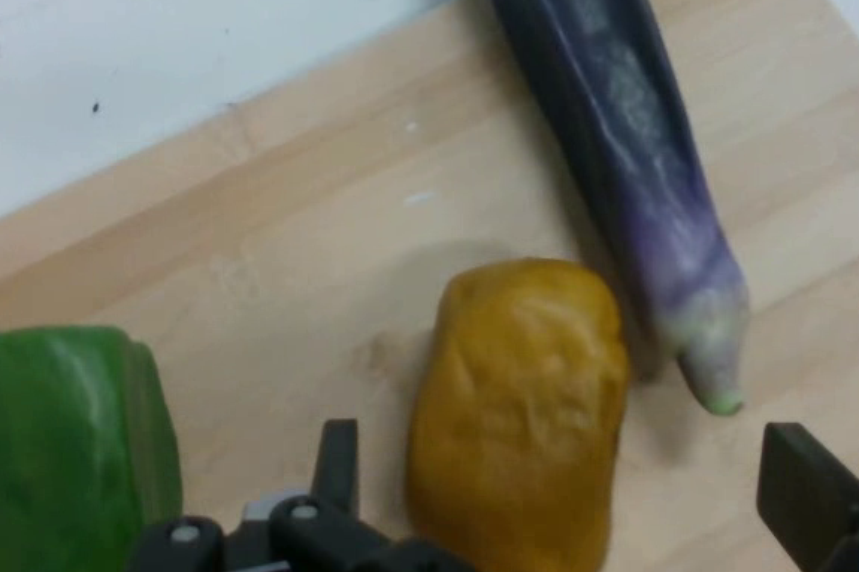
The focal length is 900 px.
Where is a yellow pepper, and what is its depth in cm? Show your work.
Position in the image: (520, 400)
Edges: (415, 410), (617, 435)
Size in the image = √((617 − 415)² + (435 − 410)²) = 204 px
Real size ≈ 5.1 cm
Depth = focal length × real size / size in the image = 900 × 5.1 / 204 = 22.5 cm
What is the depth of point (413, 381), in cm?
27.7
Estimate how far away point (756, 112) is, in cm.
29.8
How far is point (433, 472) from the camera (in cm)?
22.9
